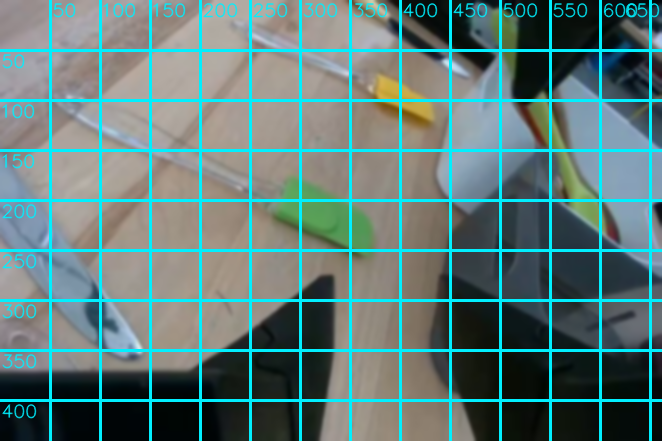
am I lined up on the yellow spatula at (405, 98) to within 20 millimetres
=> No.
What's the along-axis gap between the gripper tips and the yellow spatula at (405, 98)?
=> About 251 millimetres.
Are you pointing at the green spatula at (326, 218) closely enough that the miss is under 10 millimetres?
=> No.
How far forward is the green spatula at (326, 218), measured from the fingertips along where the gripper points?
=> About 118 millimetres.
